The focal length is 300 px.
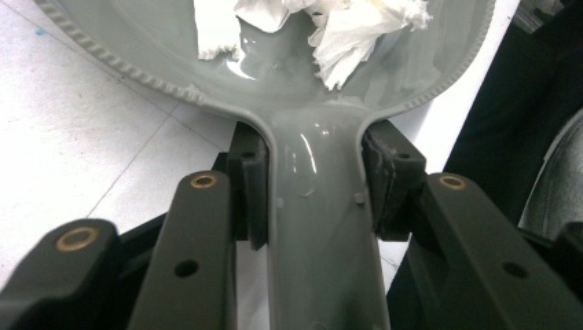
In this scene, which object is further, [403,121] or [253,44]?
[403,121]

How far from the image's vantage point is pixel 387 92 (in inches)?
4.43

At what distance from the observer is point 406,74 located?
115 millimetres

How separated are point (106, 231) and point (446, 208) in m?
0.072

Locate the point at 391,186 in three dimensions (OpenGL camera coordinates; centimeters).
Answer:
(2.6, -0.6, -7.9)

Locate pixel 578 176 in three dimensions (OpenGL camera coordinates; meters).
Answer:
(0.179, -0.007, -0.186)

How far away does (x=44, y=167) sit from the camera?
0.093 meters

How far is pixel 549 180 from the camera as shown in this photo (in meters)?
0.202

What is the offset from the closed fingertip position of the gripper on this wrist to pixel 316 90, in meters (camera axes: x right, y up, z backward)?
(0.005, 0.023, -0.004)

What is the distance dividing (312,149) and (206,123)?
0.042 meters

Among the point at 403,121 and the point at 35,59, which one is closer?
the point at 35,59

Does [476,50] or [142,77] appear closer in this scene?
[142,77]

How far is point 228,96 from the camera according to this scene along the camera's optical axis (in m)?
0.101

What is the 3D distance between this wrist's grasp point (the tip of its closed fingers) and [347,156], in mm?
19

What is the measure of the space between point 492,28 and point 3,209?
22.1cm

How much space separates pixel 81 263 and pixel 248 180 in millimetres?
39

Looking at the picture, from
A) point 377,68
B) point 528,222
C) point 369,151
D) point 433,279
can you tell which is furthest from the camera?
point 528,222

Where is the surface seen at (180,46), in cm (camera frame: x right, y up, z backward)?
(-3.8, 4.1, -10.3)

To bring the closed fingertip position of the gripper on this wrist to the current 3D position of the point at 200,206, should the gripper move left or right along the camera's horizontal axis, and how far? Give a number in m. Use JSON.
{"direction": "left", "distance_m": 0.025}

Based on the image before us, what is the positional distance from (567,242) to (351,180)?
50mm

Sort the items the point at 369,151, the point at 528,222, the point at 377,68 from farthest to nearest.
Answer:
1. the point at 528,222
2. the point at 377,68
3. the point at 369,151

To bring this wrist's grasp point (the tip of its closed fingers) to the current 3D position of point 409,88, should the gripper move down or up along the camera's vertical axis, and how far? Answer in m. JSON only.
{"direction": "up", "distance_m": 0.024}

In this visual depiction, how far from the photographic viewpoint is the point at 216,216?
65mm

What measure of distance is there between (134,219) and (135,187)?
1.0cm

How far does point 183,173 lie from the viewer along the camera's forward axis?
103 millimetres

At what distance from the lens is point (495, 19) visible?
0.157m

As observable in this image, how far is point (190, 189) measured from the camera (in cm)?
7.4
